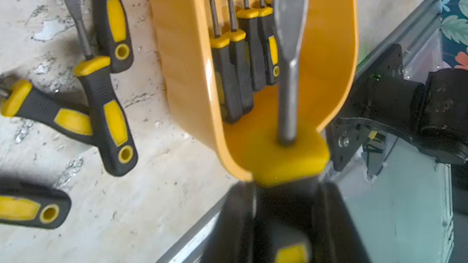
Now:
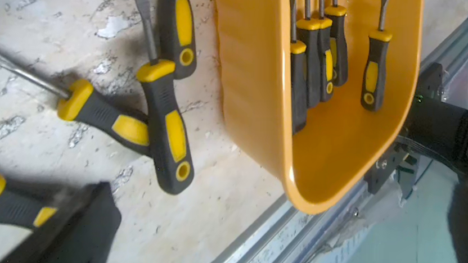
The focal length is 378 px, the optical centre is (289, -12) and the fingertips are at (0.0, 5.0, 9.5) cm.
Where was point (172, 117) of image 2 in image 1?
[111, 106]
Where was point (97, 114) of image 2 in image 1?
[36, 109]
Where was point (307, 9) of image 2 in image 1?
[246, 0]
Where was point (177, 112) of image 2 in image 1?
[116, 101]
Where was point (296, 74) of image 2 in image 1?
[238, 59]
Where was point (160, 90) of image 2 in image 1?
[97, 82]
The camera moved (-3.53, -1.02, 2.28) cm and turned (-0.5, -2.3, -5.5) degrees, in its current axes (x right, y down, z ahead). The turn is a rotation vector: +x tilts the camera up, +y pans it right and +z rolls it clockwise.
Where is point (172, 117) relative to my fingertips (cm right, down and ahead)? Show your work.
In image 1: (111, 106)
Lens distortion: small
With the camera's turn undone = (111, 106) rotated by (0.5, 2.3, 5.5) degrees = (120, 84)
Shift in x = 120 − 172 = -52 px
Pixels from centre = 120 − 289 = -169 px
Depth = (focal length × move right − pixels from centre × move ahead) / shift = (378 × (-3.53) − (-169) × 2.28) / (-52) = (-1334.34 − (-385.32)) / (-52) = -949.02 / (-52) = 18.3 cm
Right of the camera ≈ -5.6 cm
Down from the camera ≈ 5.8 cm
Offset = (right, down, depth) − fingertips = (-5.6, 5.8, 18.3) − (0.0, 5.0, 9.5) = (-5.6, 0.8, 8.8) cm
Would closing now pinch that exact spot? no
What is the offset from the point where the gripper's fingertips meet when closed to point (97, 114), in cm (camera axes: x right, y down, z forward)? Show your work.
In image 1: (36, 109)
Lens distortion: small
With the camera's turn undone = (36, 109) rotated by (0.5, 2.3, 5.5) degrees = (48, 79)
Shift in x = 48 − 97 = -49 px
Pixels from centre = 48 − 289 = -241 px
Depth = (focal length × move right − pixels from centre × move ahead) / shift = (378 × (-3.53) − (-241) × 2.28) / (-49) = (-1334.34 − (-549.48)) / (-49) = -784.86 / (-49) = 16.0 cm
Right of the camera ≈ -8.2 cm
Down from the camera ≈ 5.0 cm
Offset = (right, down, depth) − fingertips = (-8.2, 5.0, 16.0) − (0.0, 5.0, 9.5) = (-8.2, 0.0, 6.5) cm
Would closing now pinch that exact spot? no
